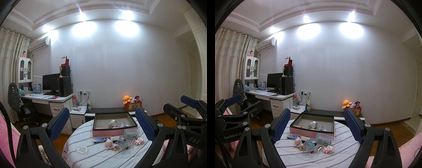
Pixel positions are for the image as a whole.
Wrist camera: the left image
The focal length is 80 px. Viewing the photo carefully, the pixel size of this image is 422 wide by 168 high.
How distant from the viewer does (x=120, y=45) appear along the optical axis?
1523 mm

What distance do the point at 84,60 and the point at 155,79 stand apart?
1641 millimetres

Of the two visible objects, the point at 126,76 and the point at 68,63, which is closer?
the point at 68,63

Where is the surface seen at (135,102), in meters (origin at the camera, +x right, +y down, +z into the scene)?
(0.648, 0.329, 1.423)

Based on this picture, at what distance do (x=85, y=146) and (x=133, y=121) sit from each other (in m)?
0.341

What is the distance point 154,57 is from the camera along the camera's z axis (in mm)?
1506

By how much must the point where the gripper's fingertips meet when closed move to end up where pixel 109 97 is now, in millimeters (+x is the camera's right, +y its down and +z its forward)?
(150, 222, 1476)

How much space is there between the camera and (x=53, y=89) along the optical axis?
1475 mm

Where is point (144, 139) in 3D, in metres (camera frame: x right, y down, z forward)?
(0.237, 0.298, 0.316)

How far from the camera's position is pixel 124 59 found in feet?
5.048

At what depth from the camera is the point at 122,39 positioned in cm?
151.2

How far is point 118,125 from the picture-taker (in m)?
0.506

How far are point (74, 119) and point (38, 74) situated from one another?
1.566 metres

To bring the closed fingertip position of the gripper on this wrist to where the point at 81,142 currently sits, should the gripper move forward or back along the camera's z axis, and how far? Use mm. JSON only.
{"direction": "forward", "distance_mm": 202}

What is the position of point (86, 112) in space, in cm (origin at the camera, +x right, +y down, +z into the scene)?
(-28.5, 50.5, 141.0)

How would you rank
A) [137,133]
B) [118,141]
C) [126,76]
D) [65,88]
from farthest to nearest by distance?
[126,76] → [65,88] → [137,133] → [118,141]

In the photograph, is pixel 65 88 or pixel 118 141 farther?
pixel 65 88

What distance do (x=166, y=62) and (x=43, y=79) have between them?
3.039 metres

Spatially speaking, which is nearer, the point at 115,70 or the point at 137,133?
the point at 137,133

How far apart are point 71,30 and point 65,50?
1.906 ft

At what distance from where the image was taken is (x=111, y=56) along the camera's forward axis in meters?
1.546

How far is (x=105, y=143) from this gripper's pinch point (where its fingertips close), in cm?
31.2

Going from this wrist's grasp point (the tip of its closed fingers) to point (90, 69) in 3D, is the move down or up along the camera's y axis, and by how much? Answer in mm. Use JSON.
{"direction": "up", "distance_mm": 360}

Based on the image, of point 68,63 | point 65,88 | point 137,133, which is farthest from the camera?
point 68,63

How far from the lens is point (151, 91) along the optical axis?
5.127 feet

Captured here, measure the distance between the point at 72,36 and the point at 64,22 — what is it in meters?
0.543

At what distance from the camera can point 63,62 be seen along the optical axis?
1.350 m
